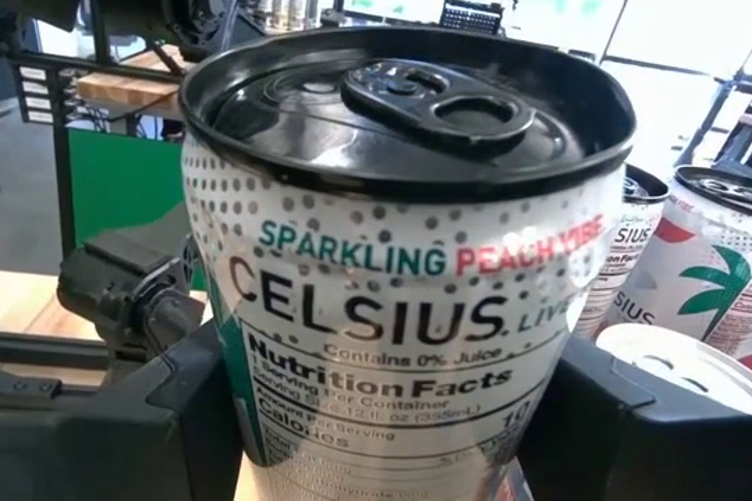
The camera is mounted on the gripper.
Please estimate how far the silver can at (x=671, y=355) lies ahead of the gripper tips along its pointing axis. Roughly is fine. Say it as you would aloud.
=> Twenty millimetres.
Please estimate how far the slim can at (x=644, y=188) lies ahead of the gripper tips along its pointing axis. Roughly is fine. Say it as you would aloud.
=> Seventy-five millimetres.
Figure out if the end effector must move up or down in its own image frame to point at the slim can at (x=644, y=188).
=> Up.
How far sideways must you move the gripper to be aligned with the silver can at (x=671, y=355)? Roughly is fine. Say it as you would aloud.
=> Right by ninety millimetres.
